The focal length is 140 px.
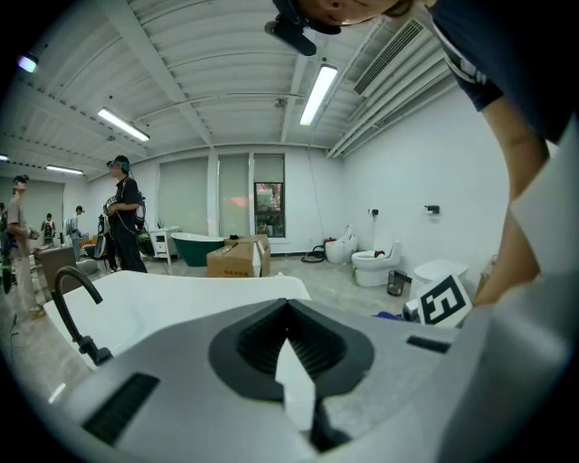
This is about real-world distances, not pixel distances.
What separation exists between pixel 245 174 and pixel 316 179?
1766 millimetres

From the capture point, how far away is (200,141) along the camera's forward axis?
2590mm

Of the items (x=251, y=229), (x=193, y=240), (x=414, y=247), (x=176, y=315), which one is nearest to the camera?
(x=176, y=315)

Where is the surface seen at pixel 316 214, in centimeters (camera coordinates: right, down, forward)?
(71.4, -43.0, 336.6)

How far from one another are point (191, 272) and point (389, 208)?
3.696 m

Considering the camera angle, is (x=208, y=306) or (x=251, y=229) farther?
(x=251, y=229)

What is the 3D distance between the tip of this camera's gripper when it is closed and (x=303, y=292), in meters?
0.586

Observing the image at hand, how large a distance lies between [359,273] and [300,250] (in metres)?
1.789

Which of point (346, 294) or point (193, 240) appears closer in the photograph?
point (346, 294)

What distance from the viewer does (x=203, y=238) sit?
2.703 metres

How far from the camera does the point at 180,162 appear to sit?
2.846 meters

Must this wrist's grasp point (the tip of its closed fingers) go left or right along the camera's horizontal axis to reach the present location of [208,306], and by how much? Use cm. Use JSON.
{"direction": "left", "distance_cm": 47.5}

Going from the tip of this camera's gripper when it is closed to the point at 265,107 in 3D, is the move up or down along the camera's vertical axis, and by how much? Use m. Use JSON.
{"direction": "up", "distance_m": 2.239}

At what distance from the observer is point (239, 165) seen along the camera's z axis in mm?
3112

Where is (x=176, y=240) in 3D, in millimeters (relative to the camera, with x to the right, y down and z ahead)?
(-2172, 161, 2256)

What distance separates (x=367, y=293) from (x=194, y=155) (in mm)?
4588

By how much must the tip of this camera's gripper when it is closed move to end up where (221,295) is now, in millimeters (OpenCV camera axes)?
(-397, 319, 604)

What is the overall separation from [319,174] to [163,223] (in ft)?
14.226

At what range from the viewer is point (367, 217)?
100.91 inches

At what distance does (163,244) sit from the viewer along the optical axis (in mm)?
2427

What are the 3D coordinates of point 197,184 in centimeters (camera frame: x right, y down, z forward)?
(-226.3, -118.6, 298.7)

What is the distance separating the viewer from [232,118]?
2.102 metres

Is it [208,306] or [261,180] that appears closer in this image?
[208,306]

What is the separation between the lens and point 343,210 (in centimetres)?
342.2

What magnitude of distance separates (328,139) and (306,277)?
323.4 cm

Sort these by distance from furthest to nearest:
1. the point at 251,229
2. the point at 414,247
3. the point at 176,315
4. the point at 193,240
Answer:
the point at 251,229
the point at 193,240
the point at 414,247
the point at 176,315

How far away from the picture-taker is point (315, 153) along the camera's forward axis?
10.596 ft
